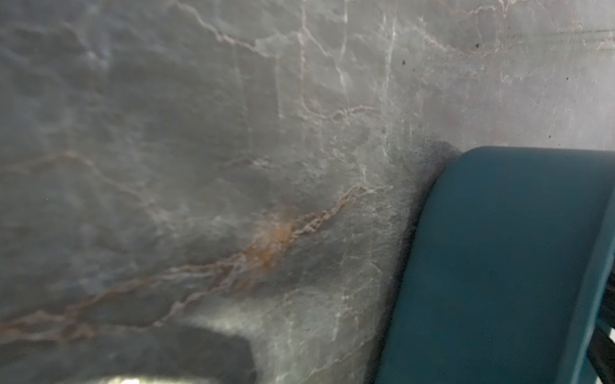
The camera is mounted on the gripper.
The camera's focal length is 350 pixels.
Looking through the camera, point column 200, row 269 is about 0.08 m away.
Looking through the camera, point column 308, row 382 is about 0.12 m away.
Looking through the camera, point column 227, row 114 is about 0.08 m away.
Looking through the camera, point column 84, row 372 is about 0.07 m away.
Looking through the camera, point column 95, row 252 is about 0.07 m away.
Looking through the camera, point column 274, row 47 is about 0.09 m away.
